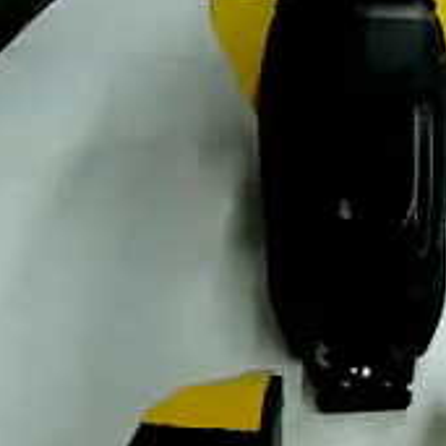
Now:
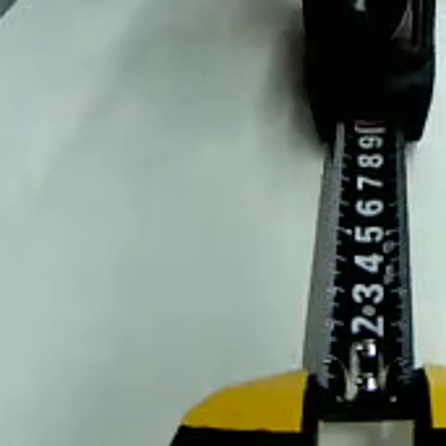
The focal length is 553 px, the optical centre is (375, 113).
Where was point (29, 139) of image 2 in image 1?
out of view
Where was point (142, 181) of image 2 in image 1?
[79, 372]
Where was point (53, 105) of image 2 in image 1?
out of view
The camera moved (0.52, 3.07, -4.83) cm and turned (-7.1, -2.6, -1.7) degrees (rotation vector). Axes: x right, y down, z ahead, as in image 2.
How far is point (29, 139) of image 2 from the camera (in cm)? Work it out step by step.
Match in image 1: out of view, so can't triangulate
Depth by eye ≈ 20.7 cm
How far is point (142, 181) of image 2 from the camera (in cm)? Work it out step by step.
Match in image 1: (79, 372)
Lens distortion: too large to triangulate
Depth by eye ≈ 19.1 cm
